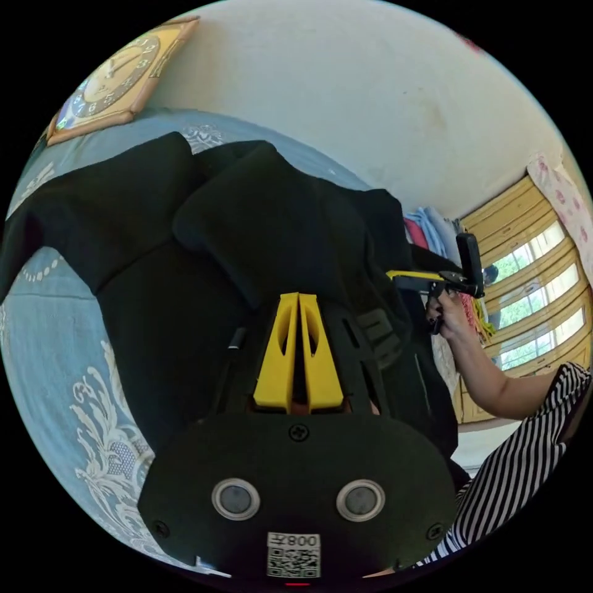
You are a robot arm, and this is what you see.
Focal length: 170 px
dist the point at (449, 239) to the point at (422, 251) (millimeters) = 247
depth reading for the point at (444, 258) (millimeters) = 710
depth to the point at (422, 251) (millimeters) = 726
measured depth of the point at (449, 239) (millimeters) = 725
